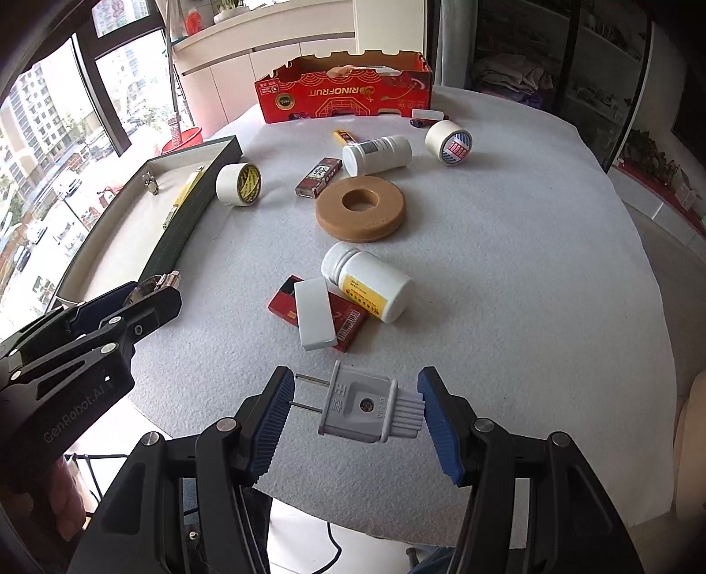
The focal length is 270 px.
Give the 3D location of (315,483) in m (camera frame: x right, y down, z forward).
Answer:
(-0.026, 0.114, 0.142)

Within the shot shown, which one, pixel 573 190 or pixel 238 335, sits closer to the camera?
pixel 238 335

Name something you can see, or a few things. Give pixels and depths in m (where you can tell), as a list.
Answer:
- grey power plug [360,409]: 0.103 m
- small box [318,177]: 0.273 m
- red box [348,312]: 0.191 m
- red fruit carton [344,91]: 0.340 m
- tan ring [360,208]
- grey felt table [508,265]: 0.215 m

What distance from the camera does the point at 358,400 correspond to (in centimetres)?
10.4

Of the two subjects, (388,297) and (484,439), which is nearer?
(484,439)

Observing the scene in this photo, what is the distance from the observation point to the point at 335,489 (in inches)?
5.50

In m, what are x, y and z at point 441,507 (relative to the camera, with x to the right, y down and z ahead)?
(0.053, 0.129, 0.129)

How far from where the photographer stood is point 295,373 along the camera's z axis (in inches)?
7.13

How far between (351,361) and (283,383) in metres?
0.087

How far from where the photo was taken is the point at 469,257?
8.71 inches

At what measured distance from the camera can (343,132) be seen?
1.089 feet

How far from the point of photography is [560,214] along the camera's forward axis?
0.248 metres

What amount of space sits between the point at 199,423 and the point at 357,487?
12.1 cm

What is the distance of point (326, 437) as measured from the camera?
158mm

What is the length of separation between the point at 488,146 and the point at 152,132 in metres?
1.838

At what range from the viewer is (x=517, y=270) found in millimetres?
212

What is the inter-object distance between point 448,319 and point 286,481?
16.1 cm

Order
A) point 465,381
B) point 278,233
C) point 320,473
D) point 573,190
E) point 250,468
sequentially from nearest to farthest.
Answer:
1. point 250,468
2. point 320,473
3. point 465,381
4. point 278,233
5. point 573,190
